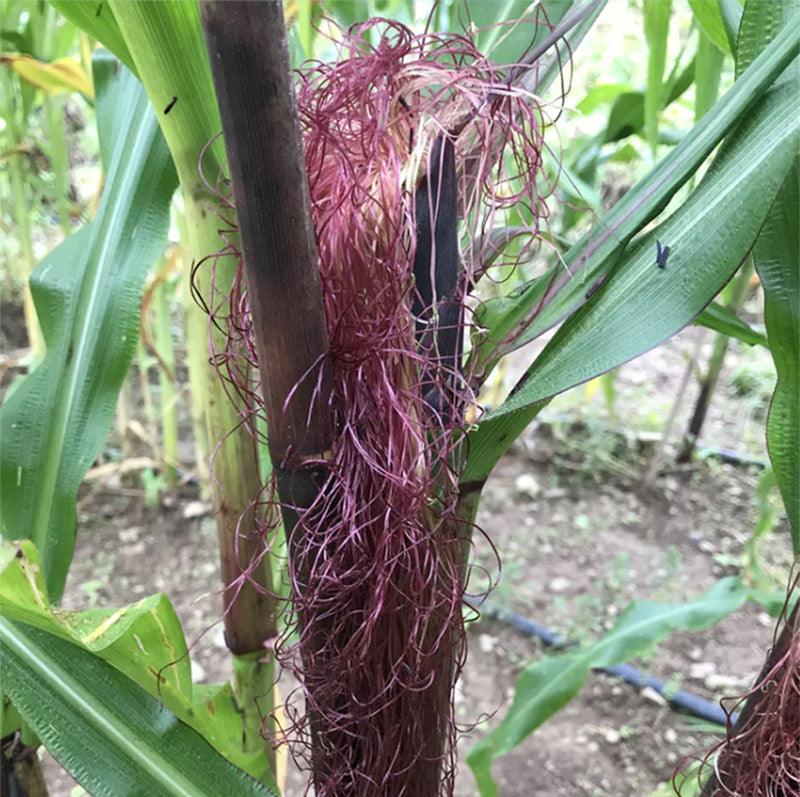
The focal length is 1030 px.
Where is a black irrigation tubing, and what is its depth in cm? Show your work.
Pixel: (616, 671)
Endpoints: (464, 599), (734, 721)
Span in the image = √((734 - 464)² + (721 - 599)²) = 296 px
True span ≈ 26.4 cm
Distance from the camera = focal length × true span / span in the image = 1030 × 26.4 / 296 = 91.9 cm
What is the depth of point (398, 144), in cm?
46.6
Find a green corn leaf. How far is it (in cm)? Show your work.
Pixel: (577, 666)
Endpoints: (467, 756), (731, 578)
Span in the image = √((731 - 467)² + (756 - 578)²) = 318 px
True span ≈ 22.5 cm
Distance from the camera = focal length × true span / span in the image = 1030 × 22.5 / 318 = 72.9 cm
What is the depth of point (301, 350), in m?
0.44
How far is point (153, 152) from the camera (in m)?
0.59
